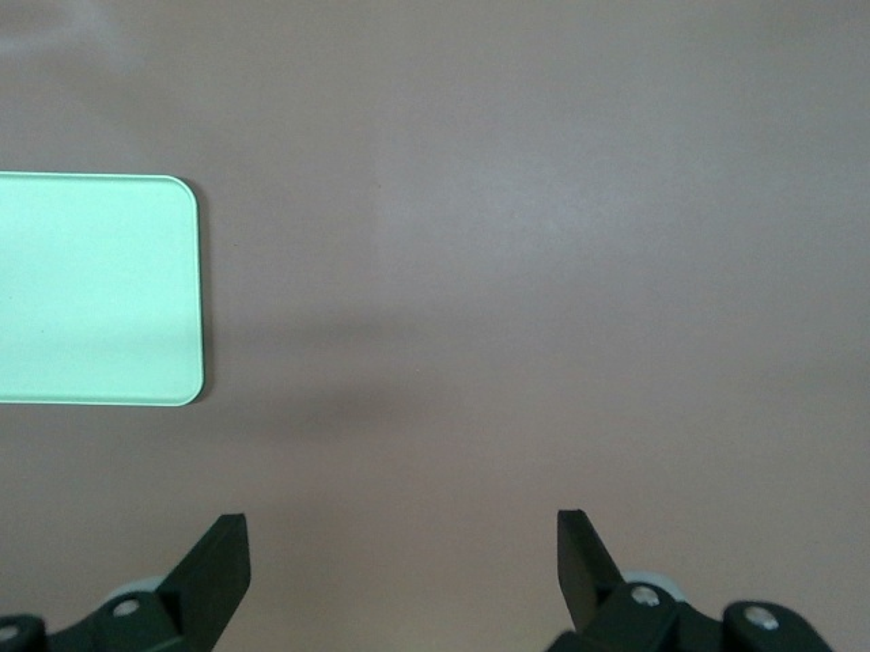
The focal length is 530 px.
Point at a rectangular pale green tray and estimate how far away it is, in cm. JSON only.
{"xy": [101, 318], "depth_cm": 61.2}
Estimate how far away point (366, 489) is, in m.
0.642
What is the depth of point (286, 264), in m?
0.606
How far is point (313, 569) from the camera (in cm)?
65.8
